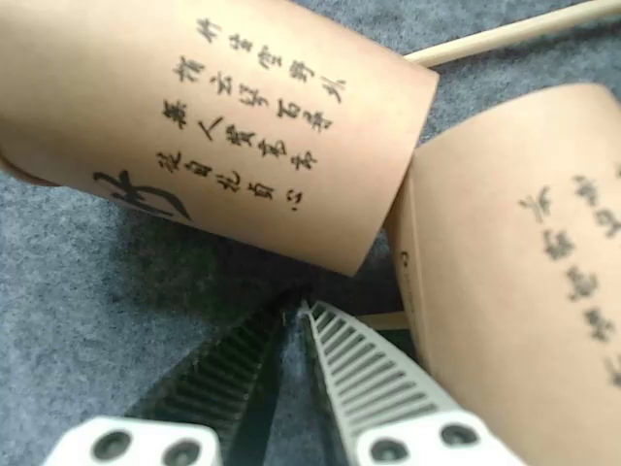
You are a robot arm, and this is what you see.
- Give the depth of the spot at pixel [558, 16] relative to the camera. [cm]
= 12.7
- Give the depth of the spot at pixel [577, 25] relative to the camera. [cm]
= 13.2
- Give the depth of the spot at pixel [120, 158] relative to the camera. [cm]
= 8.2
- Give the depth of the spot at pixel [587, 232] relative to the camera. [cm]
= 6.9
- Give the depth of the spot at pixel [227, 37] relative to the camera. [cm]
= 7.7
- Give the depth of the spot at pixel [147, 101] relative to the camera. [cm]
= 7.7
